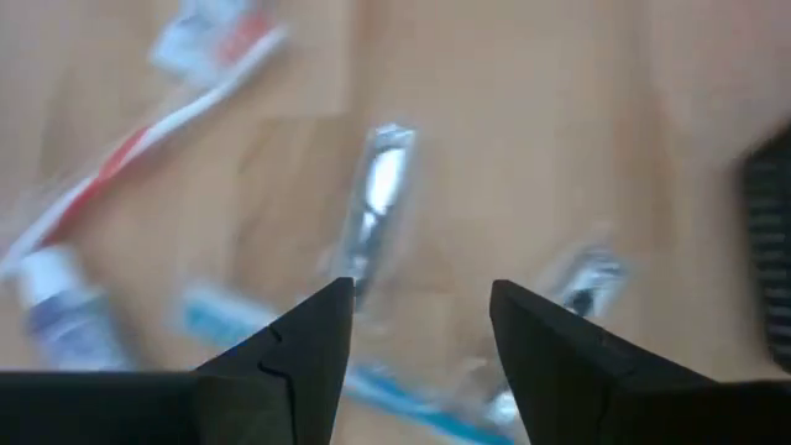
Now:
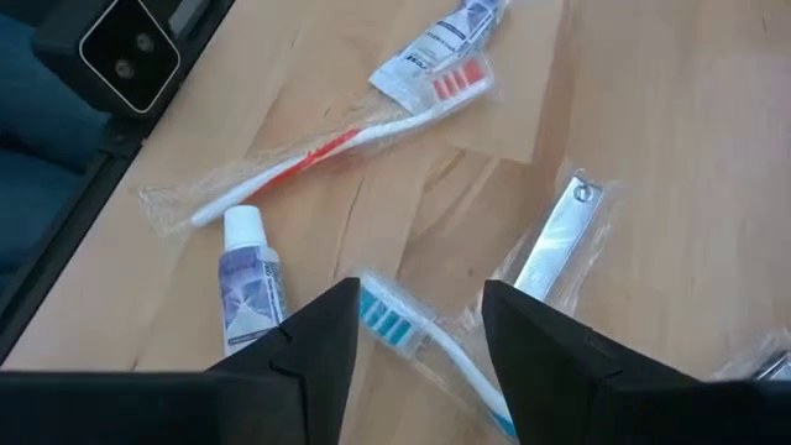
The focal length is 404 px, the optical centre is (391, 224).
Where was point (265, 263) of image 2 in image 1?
[74, 309]
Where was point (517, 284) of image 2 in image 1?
[350, 251]
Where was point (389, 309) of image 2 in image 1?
[228, 315]
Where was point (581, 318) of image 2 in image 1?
[420, 265]
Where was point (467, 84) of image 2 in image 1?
[262, 35]
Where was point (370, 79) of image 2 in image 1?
[151, 57]
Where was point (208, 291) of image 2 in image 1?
[38, 347]
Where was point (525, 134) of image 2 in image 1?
[336, 79]
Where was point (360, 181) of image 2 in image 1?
[170, 181]
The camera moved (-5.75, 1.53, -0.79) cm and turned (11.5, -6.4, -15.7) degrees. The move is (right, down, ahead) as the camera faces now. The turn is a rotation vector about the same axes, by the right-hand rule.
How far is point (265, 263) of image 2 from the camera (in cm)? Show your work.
Match in image 1: (74, 309)
Lens distortion: small
Without the rotation = (74, 309) rotated by (-11.5, 6.4, 15.7) degrees = (109, 305)
Shift in x = 109 - 265 = -156 px
Pixels from centre = 109 - 391 = -282 px
Depth = (focal length · move right - pixels from centre · move ahead) / shift = (404 · (-5.75) - (-282) · (-0.79)) / (-156) = (-2323 - 222.78) / (-156) = -2545.78 / (-156) = 16.3 cm
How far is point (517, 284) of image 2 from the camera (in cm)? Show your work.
Match in image 1: (350, 251)
Lens distortion: small
Without the rotation = (350, 251) rotated by (-11.5, 6.4, 15.7) degrees = (377, 327)
Shift in x = 377 - 517 = -140 px
Pixels from centre = 377 - 391 = -14 px
Depth = (focal length · move right - pixels from centre · move ahead) / shift = (404 · (-5.75) - (-14) · (-0.79)) / (-140) = (-2323 - 11.06) / (-140) = -2334.06 / (-140) = 16.7 cm
